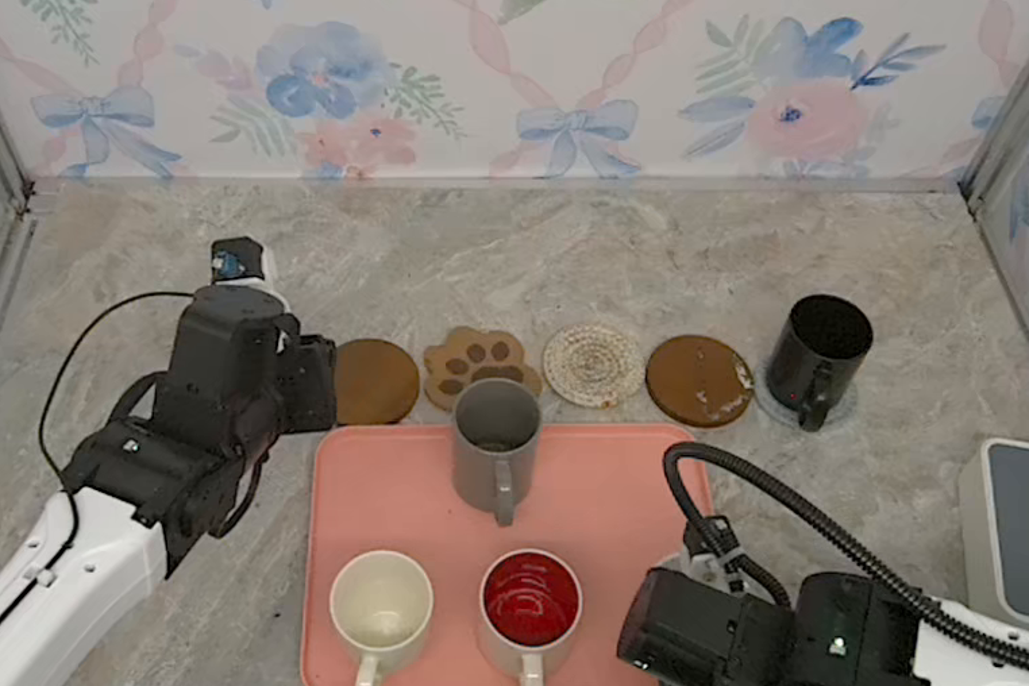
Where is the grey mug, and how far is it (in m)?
(497, 421), 0.909 m
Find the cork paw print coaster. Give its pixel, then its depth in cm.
(467, 355), 106.4 cm
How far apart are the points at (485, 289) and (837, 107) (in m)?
0.472
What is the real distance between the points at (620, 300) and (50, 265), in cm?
65.0
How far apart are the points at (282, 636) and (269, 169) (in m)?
0.587
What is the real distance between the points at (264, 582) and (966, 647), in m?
0.598
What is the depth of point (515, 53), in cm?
112.6
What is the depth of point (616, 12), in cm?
108.5
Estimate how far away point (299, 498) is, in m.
0.965
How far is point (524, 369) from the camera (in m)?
1.061
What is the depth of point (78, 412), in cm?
102.9
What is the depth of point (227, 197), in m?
1.221
